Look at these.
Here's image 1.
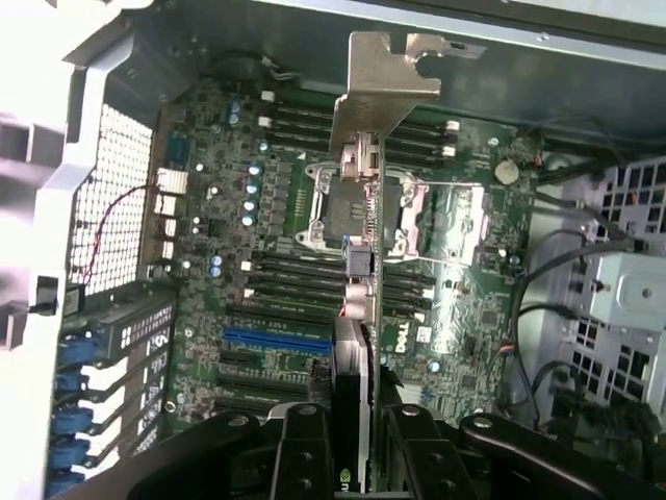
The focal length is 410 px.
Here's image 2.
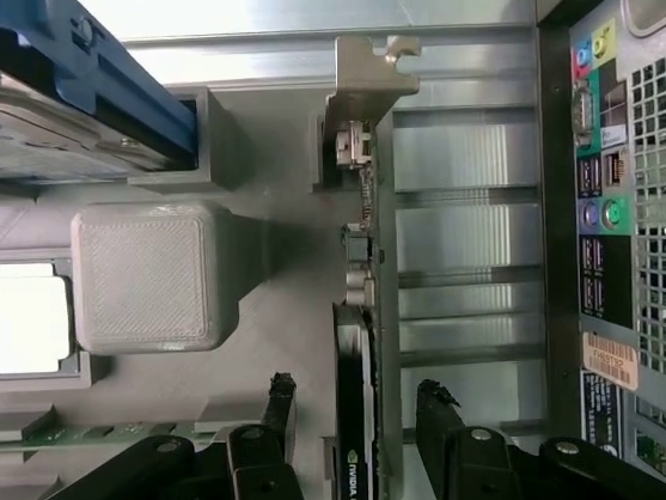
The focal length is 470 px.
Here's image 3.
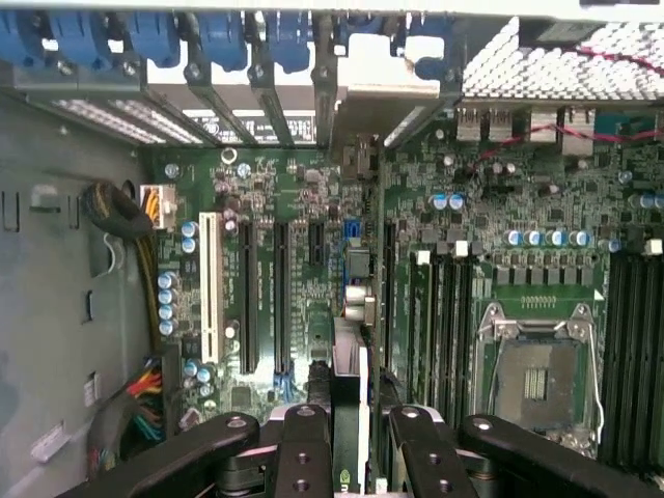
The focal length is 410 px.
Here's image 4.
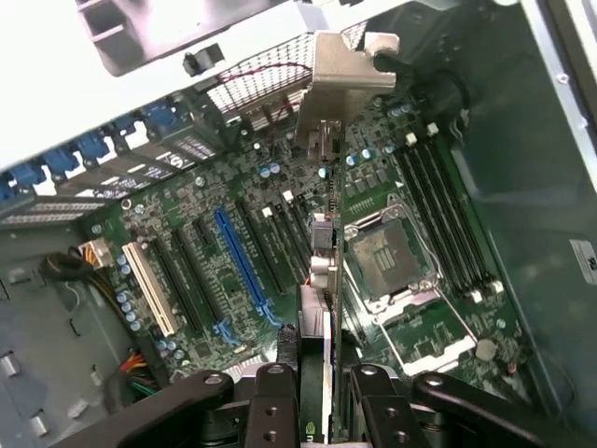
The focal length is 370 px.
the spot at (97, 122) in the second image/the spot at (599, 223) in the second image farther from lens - the spot at (599, 223) in the second image
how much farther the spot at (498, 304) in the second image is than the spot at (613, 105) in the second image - 2 inches
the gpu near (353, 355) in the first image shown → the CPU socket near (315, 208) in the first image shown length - 9 inches
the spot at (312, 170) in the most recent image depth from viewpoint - 13 inches
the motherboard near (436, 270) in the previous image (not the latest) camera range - 10 inches
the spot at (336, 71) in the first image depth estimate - 11 inches
